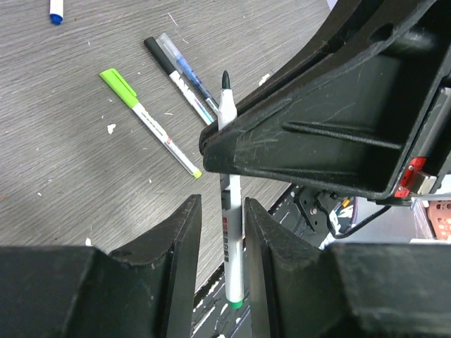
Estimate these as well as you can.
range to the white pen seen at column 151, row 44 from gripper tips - 0.22 meters
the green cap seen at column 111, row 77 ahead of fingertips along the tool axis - 0.15 meters
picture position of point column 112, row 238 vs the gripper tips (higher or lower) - lower
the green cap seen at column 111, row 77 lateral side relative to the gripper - left
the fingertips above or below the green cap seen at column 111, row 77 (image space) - below
